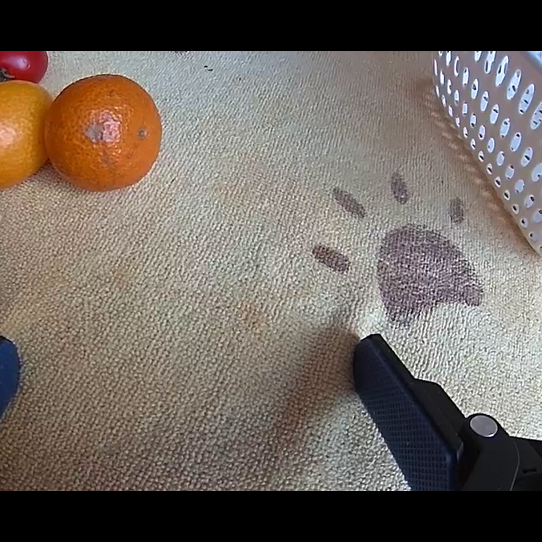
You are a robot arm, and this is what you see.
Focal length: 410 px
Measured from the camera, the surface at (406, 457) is 8.5 cm away.
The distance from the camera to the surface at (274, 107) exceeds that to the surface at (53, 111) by 5.7 cm.
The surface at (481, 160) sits 15.6 cm from the camera.
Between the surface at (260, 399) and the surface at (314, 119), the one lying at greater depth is the surface at (314, 119).
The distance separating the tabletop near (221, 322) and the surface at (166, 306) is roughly 1.7 cm.
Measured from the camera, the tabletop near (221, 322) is 11.8 cm away.
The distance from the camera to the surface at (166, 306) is 11.7 cm.
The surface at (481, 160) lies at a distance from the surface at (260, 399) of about 13.2 cm.
